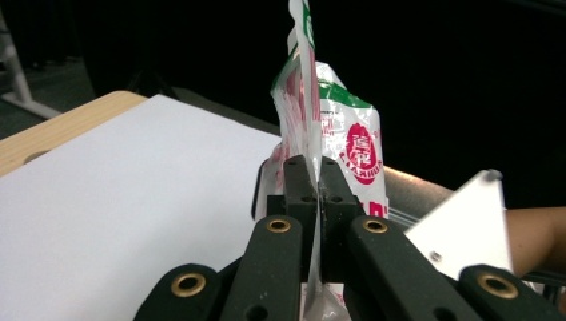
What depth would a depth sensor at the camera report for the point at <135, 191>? 39.9 centimetres
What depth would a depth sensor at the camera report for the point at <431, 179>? 140.0 centimetres
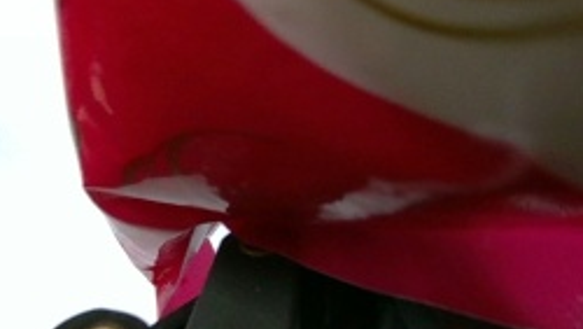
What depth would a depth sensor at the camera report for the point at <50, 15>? 29.2 centimetres
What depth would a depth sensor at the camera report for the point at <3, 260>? 18.4 centimetres
